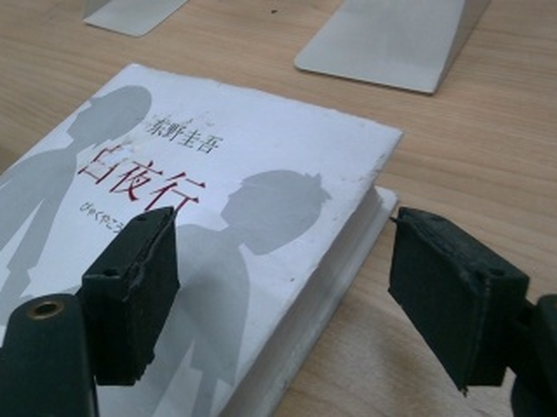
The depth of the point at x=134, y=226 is 8.4 cm.
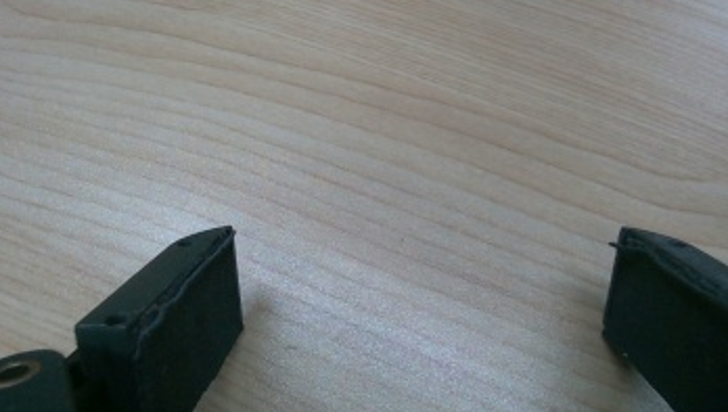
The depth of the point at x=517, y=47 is 14.4 cm.
